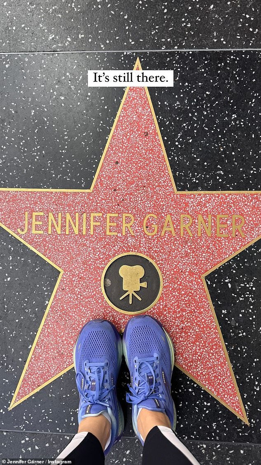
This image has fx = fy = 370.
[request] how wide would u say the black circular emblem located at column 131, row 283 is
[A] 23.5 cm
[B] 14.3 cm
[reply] B
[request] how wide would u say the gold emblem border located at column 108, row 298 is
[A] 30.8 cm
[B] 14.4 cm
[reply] B
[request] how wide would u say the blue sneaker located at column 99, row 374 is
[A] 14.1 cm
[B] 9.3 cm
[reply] B
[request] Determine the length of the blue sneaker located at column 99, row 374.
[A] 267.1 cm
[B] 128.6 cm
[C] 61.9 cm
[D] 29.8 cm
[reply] D
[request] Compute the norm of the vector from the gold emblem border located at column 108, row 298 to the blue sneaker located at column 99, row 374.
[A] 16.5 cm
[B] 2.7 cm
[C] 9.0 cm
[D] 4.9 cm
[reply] A
